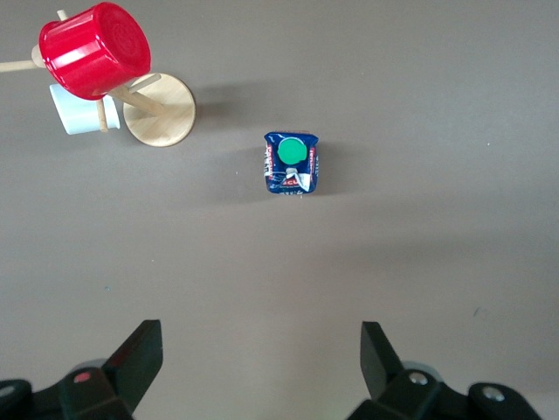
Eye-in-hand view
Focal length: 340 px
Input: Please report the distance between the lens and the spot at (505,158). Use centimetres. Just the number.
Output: 59.5
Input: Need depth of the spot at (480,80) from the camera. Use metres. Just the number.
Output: 0.579
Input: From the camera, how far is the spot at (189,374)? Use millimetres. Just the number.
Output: 662
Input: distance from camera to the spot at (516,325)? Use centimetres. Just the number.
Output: 63.5
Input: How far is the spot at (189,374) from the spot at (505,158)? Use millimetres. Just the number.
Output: 713
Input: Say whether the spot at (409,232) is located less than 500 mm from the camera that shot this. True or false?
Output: false
